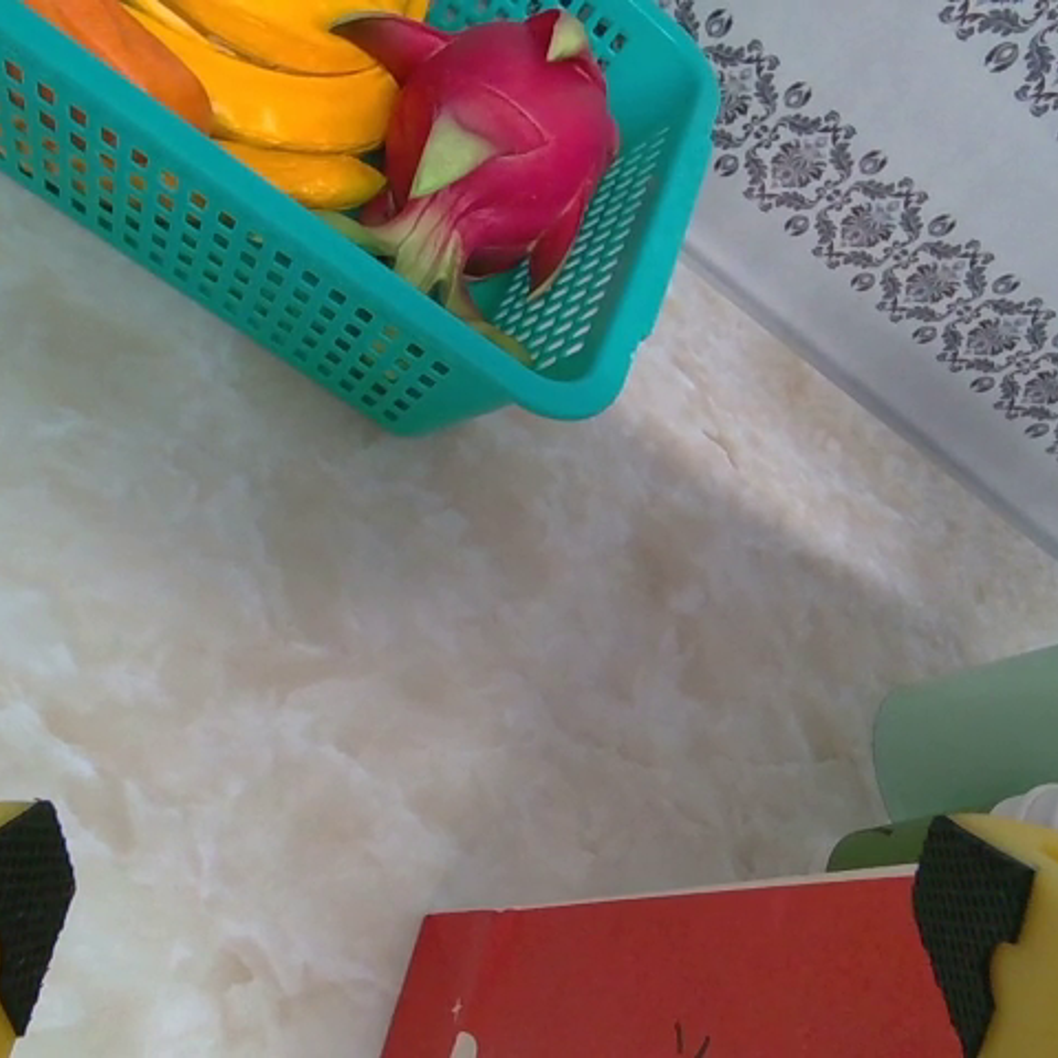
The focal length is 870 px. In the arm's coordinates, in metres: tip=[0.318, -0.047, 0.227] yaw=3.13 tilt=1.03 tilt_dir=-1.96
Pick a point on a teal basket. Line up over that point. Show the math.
Teal basket: pixel (7, 87)
Going straight down, the gripper lands at: (110, 921)
Offset right in the image ≈ -0.090 m
Offset up in the image ≈ 0.236 m
Image right, in the arm's axes = (cos(yaw), sin(yaw)) = (cos(3.13), sin(3.13)) = (-1.000, 0.012)
Image up, in the arm's axes = (-sin(yaw), cos(yaw)) = (-0.012, -1.000)
Move = offset right × image right + offset up × image up = -0.090 × (-1.000, 0.012) + 0.236 × (-0.012, -1.000) = (0.087, -0.237) m
New position = tip + move = (0.318, -0.047) + (0.087, -0.237) = (0.405, -0.284) m
Distance to move = √(0.087² + (-0.237)²) = 0.252 m
Lined up to begin with (within 0.02 m)? 0.252 ≥ 0.02, so no
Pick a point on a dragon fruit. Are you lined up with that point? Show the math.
Dragon fruit: pixel (503, 133)
Going straight down, the gripper lands at: (110, 921)
Offset right in the image ≈ 0.073 m
Offset up in the image ≈ 0.282 m
Image right, in the arm's axes = (cos(yaw), sin(yaw)) = (cos(3.13), sin(3.13)) = (-1.000, 0.012)
Image up, in the arm's axes = (-sin(yaw), cos(yaw)) = (-0.012, -1.000)
Move = offset right × image right + offset up × image up = 0.073 × (-1.000, 0.012) + 0.282 × (-0.012, -1.000) = (-0.076, -0.281) m
New position = tip + move = (0.318, -0.047) + (-0.076, -0.281) = (0.242, -0.328) m
Distance to move = √((-0.076)² + (-0.281)²) = 0.291 m
Lined up (within 0.02 m)? 0.291 ≥ 0.02, so no
